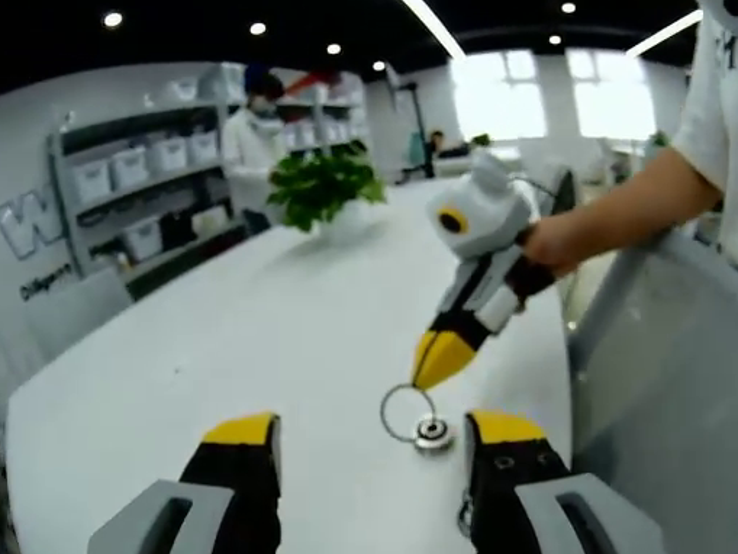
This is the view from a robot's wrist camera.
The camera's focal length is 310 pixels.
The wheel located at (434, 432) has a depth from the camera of 26 centimetres.
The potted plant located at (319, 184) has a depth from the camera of 84 centimetres.
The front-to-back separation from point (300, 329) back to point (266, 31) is 207 centimetres.
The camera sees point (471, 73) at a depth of 398 centimetres.
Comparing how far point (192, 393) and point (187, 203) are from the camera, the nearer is point (192, 393).
